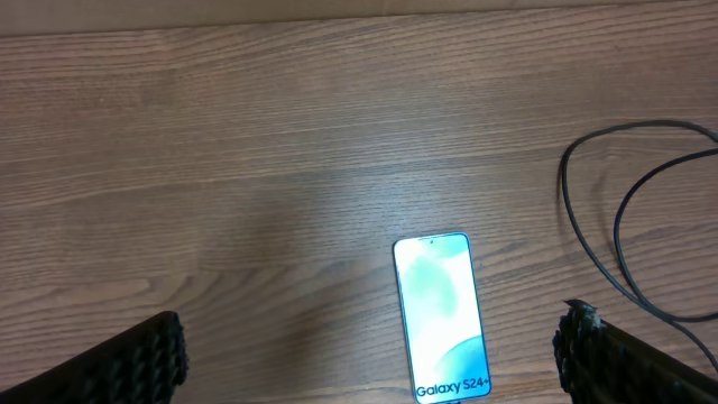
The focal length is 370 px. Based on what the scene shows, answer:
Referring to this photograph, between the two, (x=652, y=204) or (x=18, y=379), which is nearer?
(x=18, y=379)

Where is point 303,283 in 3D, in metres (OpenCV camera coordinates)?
(-0.055, 0.078, 0.356)

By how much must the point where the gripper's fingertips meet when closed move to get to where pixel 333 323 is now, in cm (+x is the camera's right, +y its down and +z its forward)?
(-2.5, 8.3, 25.8)

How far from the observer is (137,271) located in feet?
1.141

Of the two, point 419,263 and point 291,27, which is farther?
point 291,27

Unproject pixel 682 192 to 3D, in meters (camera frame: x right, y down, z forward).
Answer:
(0.348, -0.011, 0.390)

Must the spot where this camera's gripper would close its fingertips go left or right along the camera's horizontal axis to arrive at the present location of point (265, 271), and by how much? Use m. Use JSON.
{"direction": "left", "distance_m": 0.091}

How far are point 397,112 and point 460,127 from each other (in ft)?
0.223

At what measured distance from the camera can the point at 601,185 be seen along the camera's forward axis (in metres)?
0.385

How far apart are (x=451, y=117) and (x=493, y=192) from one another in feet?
0.294

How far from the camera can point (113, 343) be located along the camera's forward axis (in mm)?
66

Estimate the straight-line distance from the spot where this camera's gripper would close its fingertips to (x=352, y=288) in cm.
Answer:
26.7

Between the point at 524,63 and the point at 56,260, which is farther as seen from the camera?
the point at 524,63

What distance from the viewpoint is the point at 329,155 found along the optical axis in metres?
0.371

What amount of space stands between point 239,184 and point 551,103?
0.340 metres

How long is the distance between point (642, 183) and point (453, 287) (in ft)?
0.783

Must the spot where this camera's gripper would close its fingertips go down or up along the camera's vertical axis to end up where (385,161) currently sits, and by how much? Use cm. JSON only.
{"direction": "up", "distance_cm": 7.6}

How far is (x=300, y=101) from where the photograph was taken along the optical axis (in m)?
0.375

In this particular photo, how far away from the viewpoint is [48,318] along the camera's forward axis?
33.8 centimetres

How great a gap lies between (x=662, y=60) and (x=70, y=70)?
0.634 m

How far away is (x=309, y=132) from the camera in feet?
1.222

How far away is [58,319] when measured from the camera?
1.110 ft

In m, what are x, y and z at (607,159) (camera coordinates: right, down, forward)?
(0.266, -0.046, 0.389)

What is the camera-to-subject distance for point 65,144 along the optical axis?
35.7 centimetres

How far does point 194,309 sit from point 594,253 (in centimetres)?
40.6
